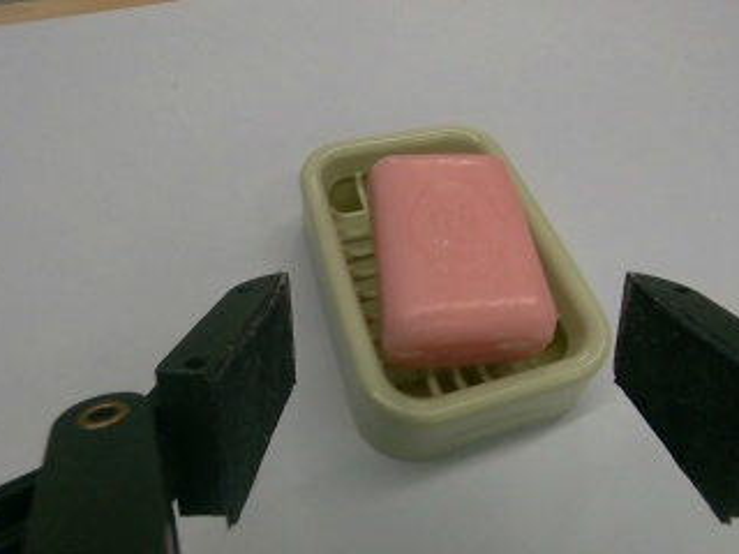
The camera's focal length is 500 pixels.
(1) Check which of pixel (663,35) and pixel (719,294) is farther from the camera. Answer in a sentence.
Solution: For pixel (663,35) versus pixel (719,294), the deeper object is pixel (663,35).
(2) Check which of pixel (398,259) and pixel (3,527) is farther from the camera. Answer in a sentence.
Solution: For pixel (398,259) versus pixel (3,527), the deeper object is pixel (398,259).
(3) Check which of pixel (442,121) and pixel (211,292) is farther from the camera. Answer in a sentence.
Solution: For pixel (442,121) versus pixel (211,292), the deeper object is pixel (442,121).
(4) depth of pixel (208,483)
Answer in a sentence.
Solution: From the lens, pixel (208,483) is about 7.3 centimetres away.
